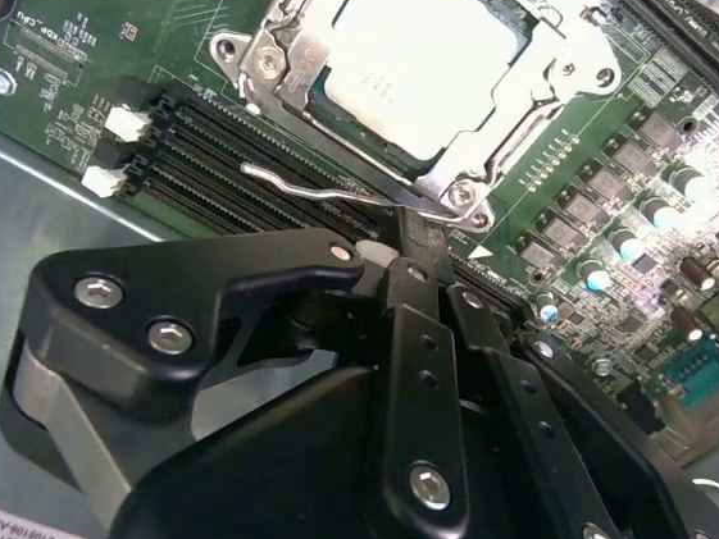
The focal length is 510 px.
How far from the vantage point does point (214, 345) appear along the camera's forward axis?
0.074 m

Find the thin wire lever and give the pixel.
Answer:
(264, 174)

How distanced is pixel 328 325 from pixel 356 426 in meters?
0.037

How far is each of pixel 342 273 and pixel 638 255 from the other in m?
0.113

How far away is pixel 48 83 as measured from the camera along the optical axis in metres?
0.155

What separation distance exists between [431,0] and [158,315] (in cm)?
10.8

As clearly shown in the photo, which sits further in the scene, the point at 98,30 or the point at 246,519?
the point at 98,30

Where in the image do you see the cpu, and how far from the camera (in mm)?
(409, 63), 139 mm

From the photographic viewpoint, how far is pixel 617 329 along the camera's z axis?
0.193 meters

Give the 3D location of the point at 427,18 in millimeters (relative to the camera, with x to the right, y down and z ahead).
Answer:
(18, -67, 133)

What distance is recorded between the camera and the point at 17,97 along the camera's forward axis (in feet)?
0.519

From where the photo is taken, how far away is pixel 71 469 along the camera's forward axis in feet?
0.231

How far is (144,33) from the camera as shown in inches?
5.78

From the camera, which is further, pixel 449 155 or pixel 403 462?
pixel 449 155

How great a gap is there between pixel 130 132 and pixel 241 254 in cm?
7.4

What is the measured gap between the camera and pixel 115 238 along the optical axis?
0.166 metres

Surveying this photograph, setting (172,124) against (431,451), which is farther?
(172,124)

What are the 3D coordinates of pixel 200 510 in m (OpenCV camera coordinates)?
(-0.017, 0.026, 0.056)

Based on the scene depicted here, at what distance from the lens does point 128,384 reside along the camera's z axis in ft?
0.218
